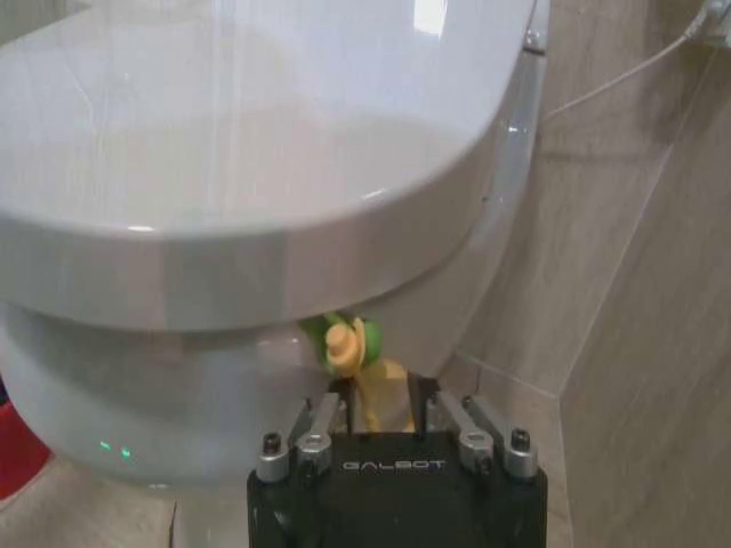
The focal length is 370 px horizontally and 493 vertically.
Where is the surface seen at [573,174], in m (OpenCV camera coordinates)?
(0.378, -0.144, 0.679)

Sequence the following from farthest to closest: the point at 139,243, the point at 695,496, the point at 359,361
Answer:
1. the point at 695,496
2. the point at 359,361
3. the point at 139,243

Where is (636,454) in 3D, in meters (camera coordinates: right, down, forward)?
(0.401, 0.198, 0.548)

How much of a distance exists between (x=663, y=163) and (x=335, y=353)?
0.716m

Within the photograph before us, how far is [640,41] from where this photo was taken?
0.606 metres

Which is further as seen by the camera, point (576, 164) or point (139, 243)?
point (576, 164)

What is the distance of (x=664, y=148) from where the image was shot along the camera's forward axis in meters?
0.625

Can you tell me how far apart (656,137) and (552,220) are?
0.187 m

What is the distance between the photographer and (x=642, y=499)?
50.9 centimetres

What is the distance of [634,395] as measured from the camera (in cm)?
59.8

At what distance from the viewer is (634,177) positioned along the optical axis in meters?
0.648

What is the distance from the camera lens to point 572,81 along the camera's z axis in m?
0.650

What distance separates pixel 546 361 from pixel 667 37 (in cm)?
47.0

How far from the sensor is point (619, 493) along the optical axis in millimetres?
562

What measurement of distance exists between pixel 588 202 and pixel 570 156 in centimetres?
7.2

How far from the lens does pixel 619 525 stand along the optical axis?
540mm

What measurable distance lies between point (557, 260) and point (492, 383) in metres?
0.245

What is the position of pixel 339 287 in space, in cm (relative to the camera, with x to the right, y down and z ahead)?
(-1.3, 0.3, 16.7)

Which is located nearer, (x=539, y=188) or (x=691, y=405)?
(x=691, y=405)

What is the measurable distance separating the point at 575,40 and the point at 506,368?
49.1cm

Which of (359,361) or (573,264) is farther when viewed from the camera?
(573,264)

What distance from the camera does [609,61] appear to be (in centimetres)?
62.6

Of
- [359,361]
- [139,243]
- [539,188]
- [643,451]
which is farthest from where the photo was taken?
[539,188]
